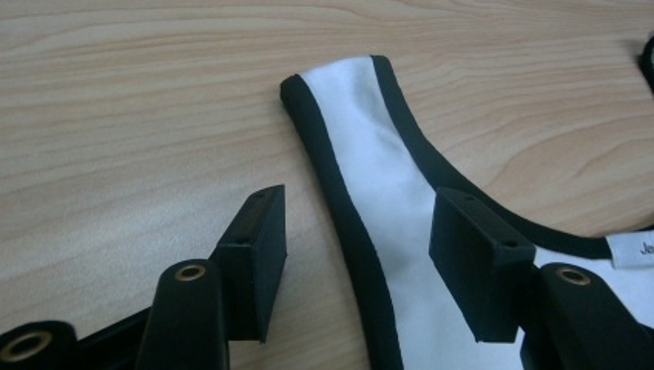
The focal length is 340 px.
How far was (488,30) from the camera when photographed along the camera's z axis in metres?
0.194

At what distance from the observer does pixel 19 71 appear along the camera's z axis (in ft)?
0.419

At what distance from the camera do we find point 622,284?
0.139 m

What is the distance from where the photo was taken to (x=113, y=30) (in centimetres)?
14.4

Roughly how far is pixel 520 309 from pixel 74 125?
0.152 m

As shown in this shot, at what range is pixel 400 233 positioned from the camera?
124 mm

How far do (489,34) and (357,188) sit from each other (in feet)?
0.449

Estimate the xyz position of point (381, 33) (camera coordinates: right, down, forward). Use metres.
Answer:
(0.029, -0.080, 0.176)

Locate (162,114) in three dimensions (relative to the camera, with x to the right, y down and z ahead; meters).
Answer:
(-0.065, -0.028, 0.132)

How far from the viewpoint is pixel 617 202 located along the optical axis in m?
0.157

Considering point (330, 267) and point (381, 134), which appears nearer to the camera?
point (330, 267)

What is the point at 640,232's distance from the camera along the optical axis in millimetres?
150

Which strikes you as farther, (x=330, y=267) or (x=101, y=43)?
(x=101, y=43)

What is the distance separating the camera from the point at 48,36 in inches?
5.39

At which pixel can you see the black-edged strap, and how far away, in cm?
(350, 131), 13.0 cm

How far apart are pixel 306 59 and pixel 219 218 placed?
8.6cm

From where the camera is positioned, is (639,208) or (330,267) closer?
(330,267)

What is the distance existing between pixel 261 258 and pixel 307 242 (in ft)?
0.163
